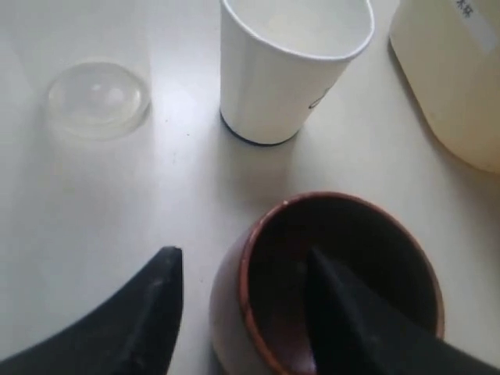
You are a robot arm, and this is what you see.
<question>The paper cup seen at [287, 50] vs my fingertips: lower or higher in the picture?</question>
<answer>In the picture, the paper cup seen at [287, 50] appears higher than the fingertips.</answer>
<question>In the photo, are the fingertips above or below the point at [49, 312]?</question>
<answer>The fingertips appear above the point at [49, 312] in the photo.</answer>
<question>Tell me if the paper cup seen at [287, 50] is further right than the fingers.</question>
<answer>yes</answer>
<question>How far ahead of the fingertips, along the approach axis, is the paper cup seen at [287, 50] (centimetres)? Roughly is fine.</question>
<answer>6 cm along the approach axis.</answer>
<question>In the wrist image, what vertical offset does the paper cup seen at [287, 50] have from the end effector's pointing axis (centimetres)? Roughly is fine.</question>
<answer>Estimate: 6 cm up.</answer>
